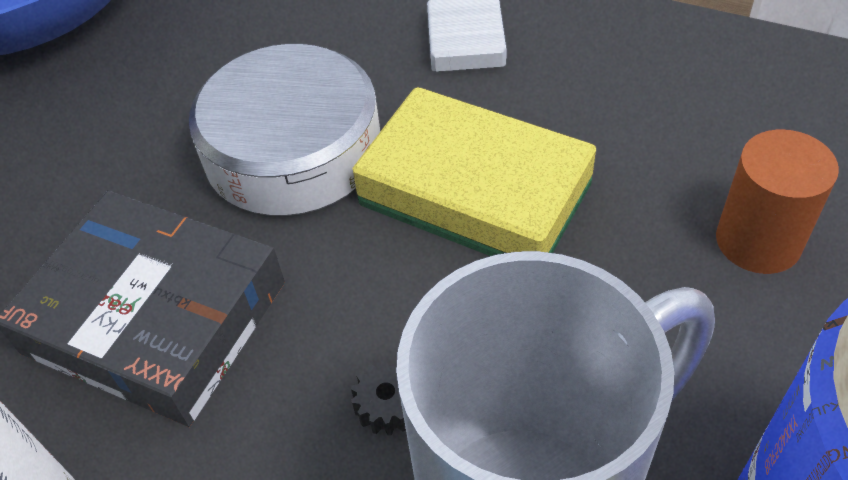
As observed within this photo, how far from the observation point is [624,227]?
381mm

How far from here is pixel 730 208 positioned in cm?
35.3

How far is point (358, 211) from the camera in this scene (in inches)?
15.60

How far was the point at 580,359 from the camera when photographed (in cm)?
27.0

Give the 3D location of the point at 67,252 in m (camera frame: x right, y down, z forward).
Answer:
(-0.146, 0.005, 0.358)

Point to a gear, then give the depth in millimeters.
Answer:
[373,402], 325 millimeters

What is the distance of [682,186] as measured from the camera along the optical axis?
0.394 metres

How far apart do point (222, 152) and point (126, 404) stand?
11.1 cm

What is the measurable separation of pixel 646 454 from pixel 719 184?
0.216 m

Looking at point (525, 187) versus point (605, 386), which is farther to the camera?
point (525, 187)

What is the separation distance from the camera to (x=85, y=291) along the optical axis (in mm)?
345

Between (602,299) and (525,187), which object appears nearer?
(602,299)

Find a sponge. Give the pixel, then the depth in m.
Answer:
(474,175), 0.371 m

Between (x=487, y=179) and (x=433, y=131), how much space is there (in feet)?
0.123

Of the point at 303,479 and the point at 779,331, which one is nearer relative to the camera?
the point at 303,479

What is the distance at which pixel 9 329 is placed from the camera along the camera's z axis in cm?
33.8

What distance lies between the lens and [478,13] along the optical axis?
1.497ft

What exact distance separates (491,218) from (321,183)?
0.256ft

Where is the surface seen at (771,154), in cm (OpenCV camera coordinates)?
(13.4, -3.3, 33.8)
